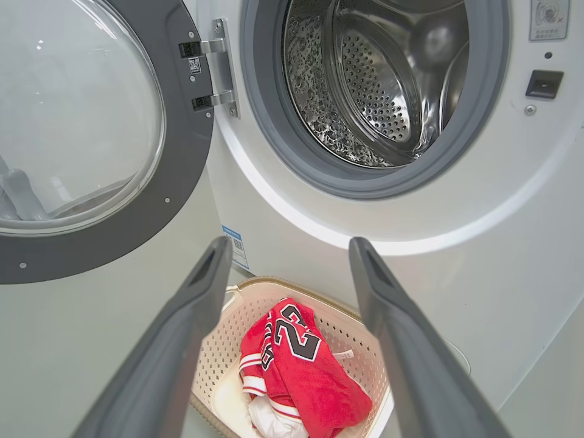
the surface at (x=401, y=138) z-depth: 28in.
depth of the surface at (x=564, y=256): 11in.
the surface at (x=450, y=337) vs the surface at (x=27, y=232) depth delta: 3in.
the surface at (x=160, y=157) range from camera: 16in.
distance from camera to the surface at (x=193, y=129): 17in.
spatial distance the surface at (x=76, y=137) to the surface at (x=450, y=337): 21in.
the surface at (x=193, y=129) to the surface at (x=401, y=138) straight line: 19in.
line length the surface at (x=564, y=256) to the surface at (x=160, y=157): 18in.
